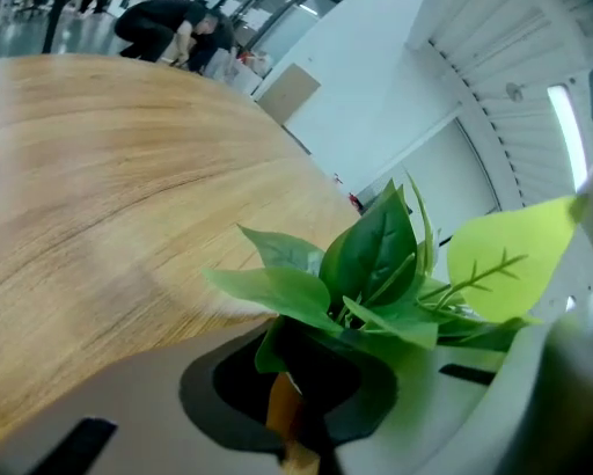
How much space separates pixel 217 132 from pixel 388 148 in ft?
9.170

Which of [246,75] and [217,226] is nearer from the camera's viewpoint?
[217,226]

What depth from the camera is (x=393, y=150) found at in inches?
91.81

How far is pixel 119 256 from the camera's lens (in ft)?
0.326

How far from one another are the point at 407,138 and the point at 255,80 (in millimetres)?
2335

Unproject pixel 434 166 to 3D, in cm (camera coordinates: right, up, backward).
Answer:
(223.5, 112.4, -232.6)

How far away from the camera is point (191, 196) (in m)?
0.185

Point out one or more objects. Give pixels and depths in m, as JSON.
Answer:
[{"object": "plant", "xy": [374, 273], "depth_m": 0.107}]

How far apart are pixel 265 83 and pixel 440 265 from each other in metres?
4.587

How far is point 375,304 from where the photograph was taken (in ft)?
0.350

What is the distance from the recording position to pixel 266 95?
229.5cm

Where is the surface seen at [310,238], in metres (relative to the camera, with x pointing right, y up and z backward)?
(0.028, -0.001, -0.339)

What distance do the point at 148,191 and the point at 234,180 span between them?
139 millimetres

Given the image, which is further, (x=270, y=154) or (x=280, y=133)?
(x=280, y=133)

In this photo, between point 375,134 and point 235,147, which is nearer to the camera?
point 235,147

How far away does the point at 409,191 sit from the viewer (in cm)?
261.6

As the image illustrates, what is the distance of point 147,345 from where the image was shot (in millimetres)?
85

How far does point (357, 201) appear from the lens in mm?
2705
